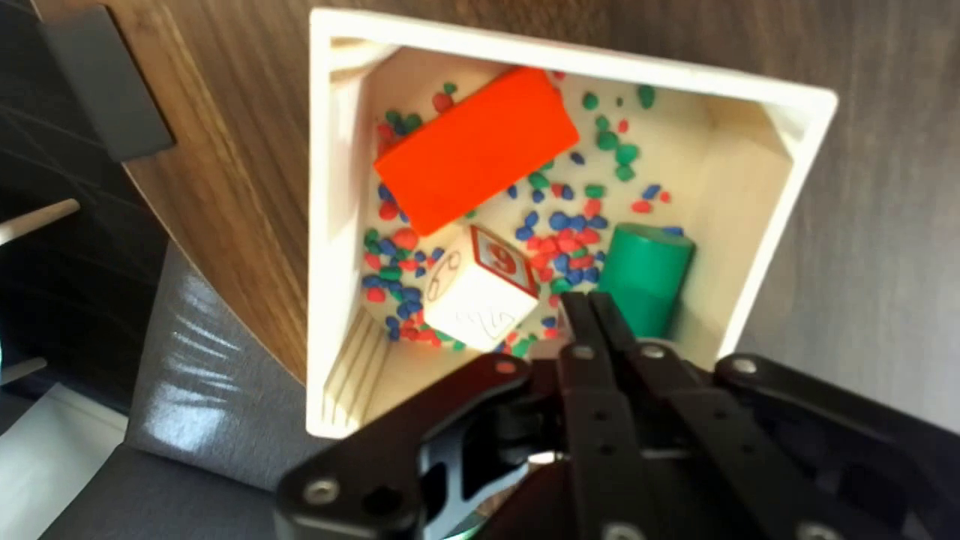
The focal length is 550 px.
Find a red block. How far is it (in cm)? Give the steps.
Location: (478, 151)
Endpoints: (395, 199), (561, 95)
Size in the image = √((561 - 395)² + (199 - 95)²) = 196 px
Physical size ≈ 6.0 cm
Depth = focal length × physical size / size in the image = 550 × 6.0 / 196 = 16.8 cm
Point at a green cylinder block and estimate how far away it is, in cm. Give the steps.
Location: (647, 273)
Endpoints: (604, 266), (681, 290)
Size in the image = √((681 - 604)² + (290 - 266)²) = 81 px
Physical size ≈ 3.0 cm
Depth = focal length × physical size / size in the image = 550 × 3.0 / 81 = 20.4 cm
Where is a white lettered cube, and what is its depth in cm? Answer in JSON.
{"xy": [484, 292], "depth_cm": 19.7}
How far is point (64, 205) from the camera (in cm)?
129.4
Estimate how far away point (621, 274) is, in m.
0.207
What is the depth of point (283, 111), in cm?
20.1
